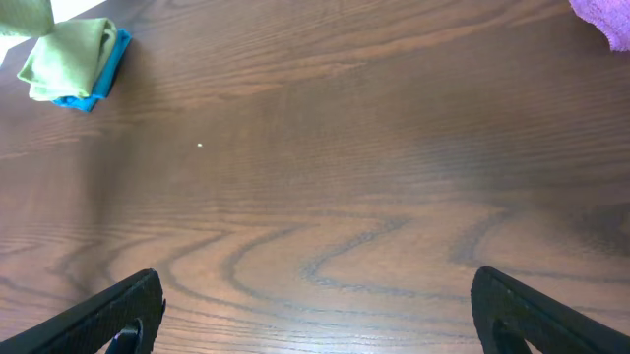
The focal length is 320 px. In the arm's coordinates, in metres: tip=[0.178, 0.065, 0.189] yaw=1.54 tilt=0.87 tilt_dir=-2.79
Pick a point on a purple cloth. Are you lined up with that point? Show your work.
Purple cloth: pixel (606, 18)
Spot straight below the gripper: (412, 295)
Offset right in the picture ≈ 0.178 m
Offset up in the picture ≈ 0.212 m
Picture right, in the arm's axes = (cos(yaw), sin(yaw)) = (cos(1.54), sin(1.54)) = (0.031, 1.000)
Picture up, in the arm's axes = (-sin(yaw), cos(yaw)) = (-1.000, 0.031)
Move = offset right · picture right + offset up · picture up = 0.178 · (0.031, 1.000) + 0.212 · (-1.000, 0.031) = (-0.206, 0.185) m
New position = tip + move = (0.178, 0.065) + (-0.206, 0.185) = (-0.028, 0.250) m
Distance to move = √((-0.206)² + 0.185²) = 0.277 m
Lined up (within 0.02 m)? 0.277 ≥ 0.02, so no
